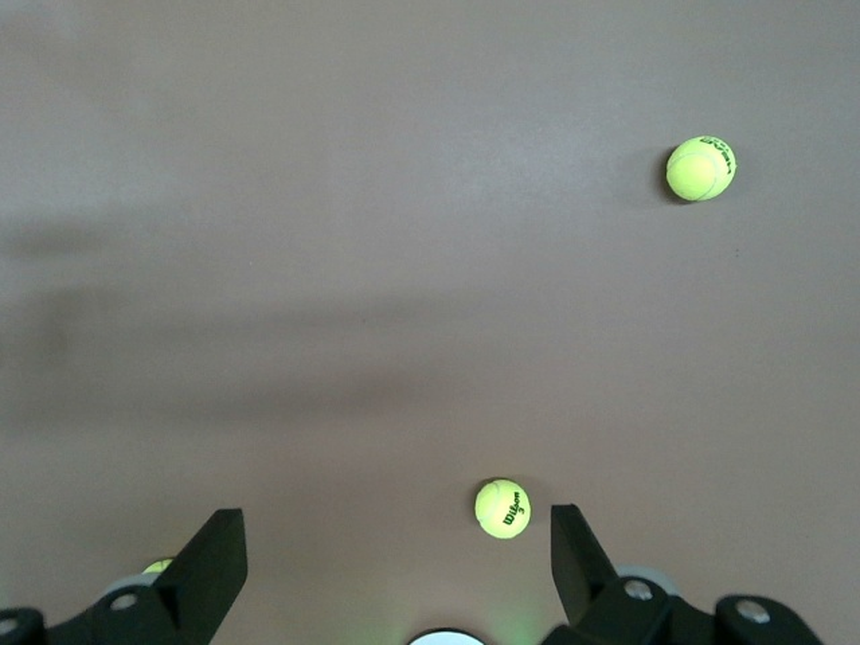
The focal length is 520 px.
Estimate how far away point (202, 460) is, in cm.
68.1
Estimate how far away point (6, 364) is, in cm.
66.2
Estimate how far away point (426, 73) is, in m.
0.574
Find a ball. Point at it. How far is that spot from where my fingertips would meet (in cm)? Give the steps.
Where the fingertips would meet: at (399, 514), depth ≈ 16.4 cm
Ball: at (700, 167), depth ≈ 53.3 cm
Ahead = object depth - fingertip depth = 53.3 - 16.4 = 36.9 cm
Right of the fingertips ≈ 28.7 cm
Down from the fingertips ≈ -22.2 cm
Total distance = sqrt(ahead^2 + right^2 + down^2) = sqrt(36.9^2 + 28.7^2 + (-22.2)^2) = 51.8 cm
